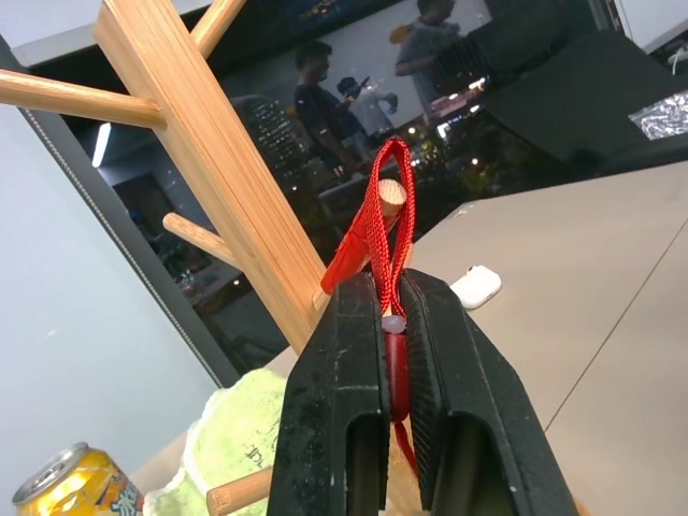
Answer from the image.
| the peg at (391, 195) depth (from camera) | 3.7 inches. |
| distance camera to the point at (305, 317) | 6.2 inches. |
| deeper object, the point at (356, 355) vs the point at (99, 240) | The point at (99, 240). |
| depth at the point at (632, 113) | 41.4 inches. |
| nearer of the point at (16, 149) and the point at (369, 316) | The point at (369, 316). |
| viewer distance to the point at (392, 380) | 3.0 inches. |
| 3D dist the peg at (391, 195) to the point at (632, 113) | 49.0 inches. |
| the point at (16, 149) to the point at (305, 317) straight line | 31.6 inches. |
